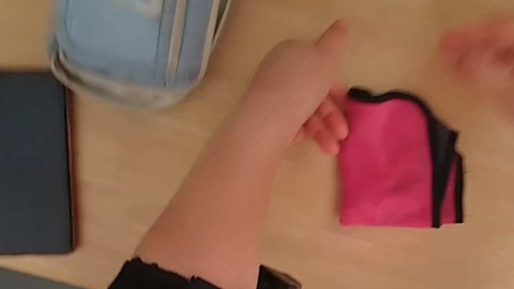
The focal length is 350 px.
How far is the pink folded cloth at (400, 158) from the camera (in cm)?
31.2
